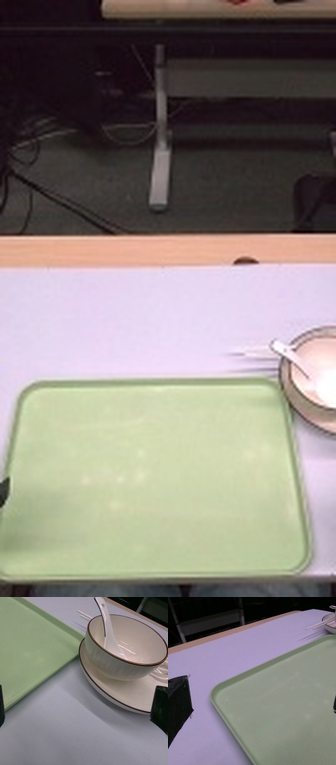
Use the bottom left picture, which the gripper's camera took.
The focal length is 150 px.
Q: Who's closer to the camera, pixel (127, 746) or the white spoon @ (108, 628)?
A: Pixel (127, 746)
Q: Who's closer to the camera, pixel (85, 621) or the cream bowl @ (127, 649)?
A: The cream bowl @ (127, 649)
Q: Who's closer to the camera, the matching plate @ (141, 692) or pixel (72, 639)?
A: The matching plate @ (141, 692)
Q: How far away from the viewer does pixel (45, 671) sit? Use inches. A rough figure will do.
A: ~9 in
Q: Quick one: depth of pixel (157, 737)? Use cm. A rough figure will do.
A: ~22 cm
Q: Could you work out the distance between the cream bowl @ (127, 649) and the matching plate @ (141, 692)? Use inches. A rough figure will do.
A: ~3 in
